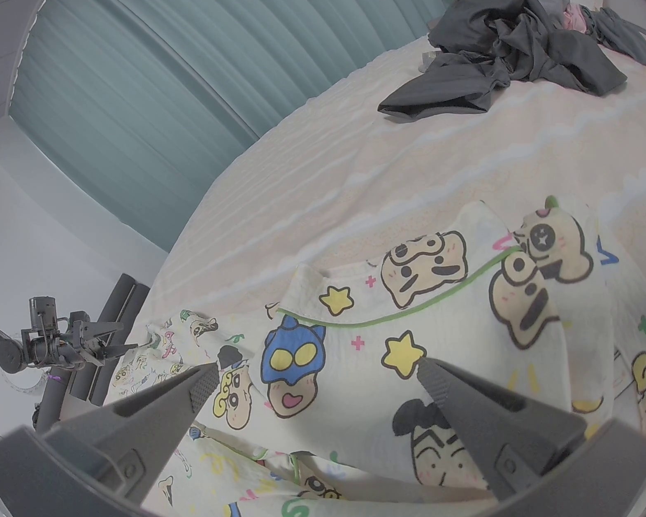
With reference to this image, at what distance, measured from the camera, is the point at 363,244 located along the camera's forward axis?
0.527 ft

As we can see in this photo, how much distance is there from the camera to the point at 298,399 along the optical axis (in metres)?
0.098

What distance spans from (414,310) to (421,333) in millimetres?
13

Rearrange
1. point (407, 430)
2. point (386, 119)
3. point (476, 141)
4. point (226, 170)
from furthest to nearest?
point (226, 170), point (386, 119), point (476, 141), point (407, 430)

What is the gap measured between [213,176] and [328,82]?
1053mm

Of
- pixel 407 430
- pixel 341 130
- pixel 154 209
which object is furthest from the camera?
pixel 154 209

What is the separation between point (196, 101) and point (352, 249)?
1.570 m

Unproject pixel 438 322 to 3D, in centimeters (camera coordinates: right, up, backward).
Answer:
(5.4, -3.0, -9.1)

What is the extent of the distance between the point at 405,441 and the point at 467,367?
4.1 cm

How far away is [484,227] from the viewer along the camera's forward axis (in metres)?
0.101

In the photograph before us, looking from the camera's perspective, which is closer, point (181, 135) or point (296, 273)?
point (296, 273)

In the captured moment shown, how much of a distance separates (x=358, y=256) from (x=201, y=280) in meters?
0.297

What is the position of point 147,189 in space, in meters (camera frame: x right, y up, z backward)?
(-1.513, 0.597, -1.445)

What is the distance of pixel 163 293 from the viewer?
47.3 cm

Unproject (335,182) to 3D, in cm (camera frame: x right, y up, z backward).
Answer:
(1.6, 9.2, -24.8)

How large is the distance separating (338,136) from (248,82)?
3.824 ft

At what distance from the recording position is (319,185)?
0.877 feet

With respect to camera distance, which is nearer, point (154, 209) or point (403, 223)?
point (403, 223)

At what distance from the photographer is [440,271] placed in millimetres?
105

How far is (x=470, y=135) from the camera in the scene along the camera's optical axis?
155mm

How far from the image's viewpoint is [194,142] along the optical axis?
1241 mm

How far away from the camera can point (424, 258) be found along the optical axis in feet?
0.375

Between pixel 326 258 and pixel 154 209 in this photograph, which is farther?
pixel 154 209
